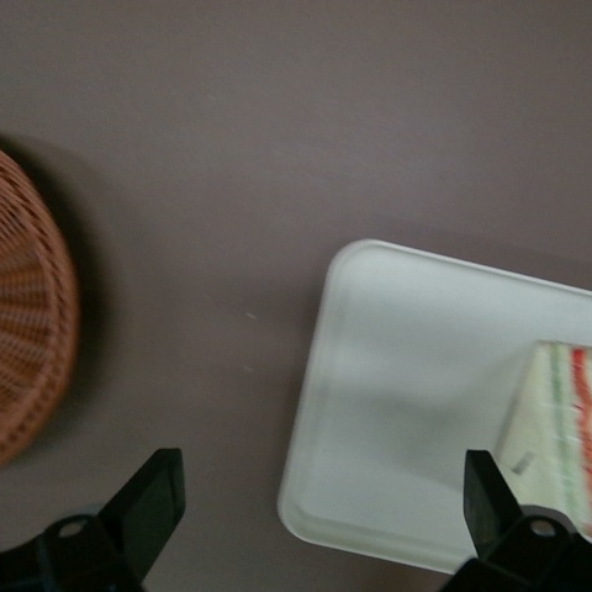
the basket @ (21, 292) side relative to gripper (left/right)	left
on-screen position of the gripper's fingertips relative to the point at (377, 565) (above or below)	above
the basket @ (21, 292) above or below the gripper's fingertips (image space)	above
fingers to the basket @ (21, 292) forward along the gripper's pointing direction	23 centimetres
